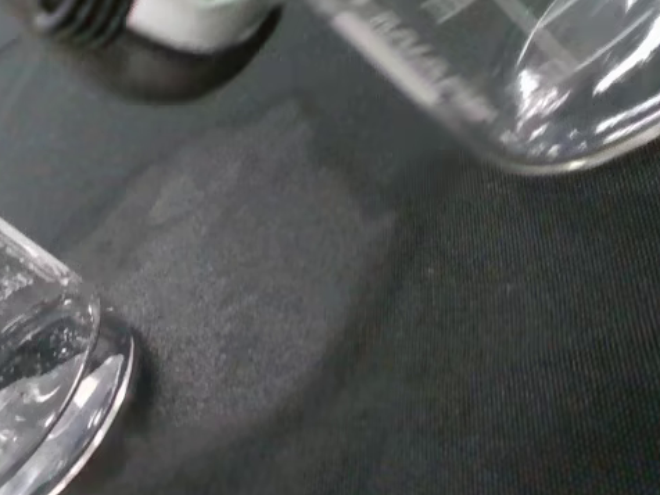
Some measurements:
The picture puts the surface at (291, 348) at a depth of 164 mm.
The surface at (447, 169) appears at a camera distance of 171 mm.
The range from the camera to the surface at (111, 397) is 184 mm.
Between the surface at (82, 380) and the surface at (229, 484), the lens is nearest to the surface at (229, 484).
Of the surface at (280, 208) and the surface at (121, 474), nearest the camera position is the surface at (121, 474).
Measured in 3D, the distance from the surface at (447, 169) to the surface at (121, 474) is 90 mm.
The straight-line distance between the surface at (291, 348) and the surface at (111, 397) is 47 mm.
